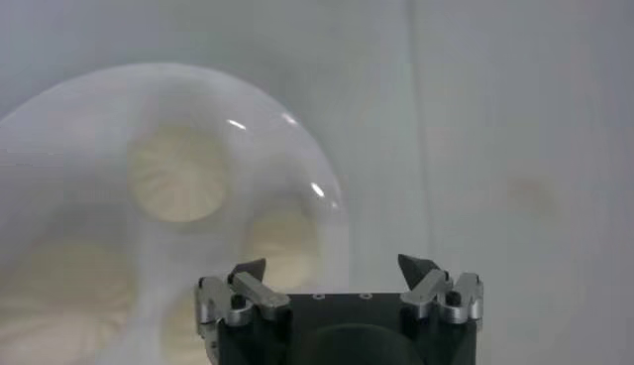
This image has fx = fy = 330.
1. what is distance of the surface at <350, 115> to the camera
(Unit: centimeters) Tell me briefly.
Maybe 41.0 cm.
2. what is distance of the surface at <434, 57> to the camera
(Unit: centimeters) Tell me briefly.
Maybe 48.7 cm.
3. what is distance of the surface at <613, 60> to the camera
(Unit: centimeters) Tell me briefly.
Maybe 32.8 cm.
4. what is distance of the surface at <584, 17> to the camera
(Unit: centimeters) Tell me briefly.
Maybe 34.6 cm.
5. what is distance of the surface at <321, 248> to the camera
(Unit: centimeters) Tell me briefly.
Maybe 35.2 cm.
